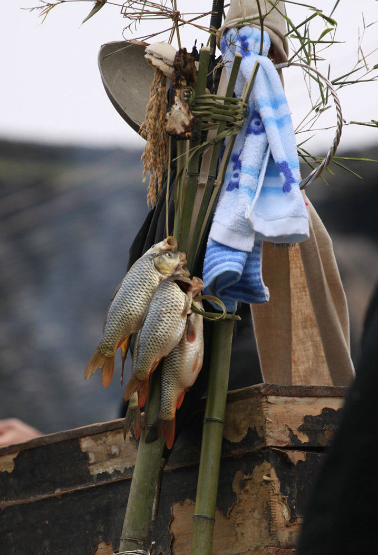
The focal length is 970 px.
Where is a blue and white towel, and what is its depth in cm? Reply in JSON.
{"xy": [254, 182], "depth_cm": 122.1}
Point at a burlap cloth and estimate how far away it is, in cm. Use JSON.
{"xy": [303, 313], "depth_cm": 153.3}
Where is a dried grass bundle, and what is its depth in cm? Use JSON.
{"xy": [155, 137], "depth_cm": 127.3}
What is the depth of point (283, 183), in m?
1.21
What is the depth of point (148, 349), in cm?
114.7
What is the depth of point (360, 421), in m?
0.70
